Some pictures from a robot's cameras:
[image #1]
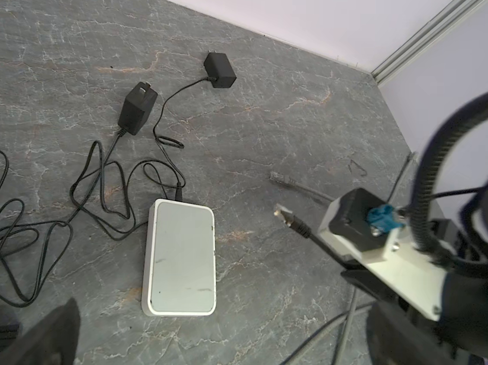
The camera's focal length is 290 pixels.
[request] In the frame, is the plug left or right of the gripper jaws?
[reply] Left
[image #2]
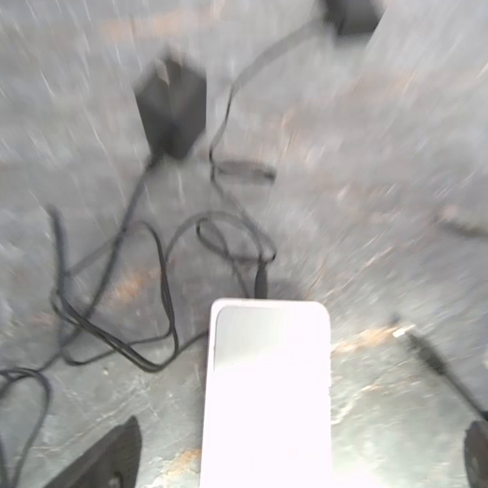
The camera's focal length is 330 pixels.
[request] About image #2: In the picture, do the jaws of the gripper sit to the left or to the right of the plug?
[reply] Left
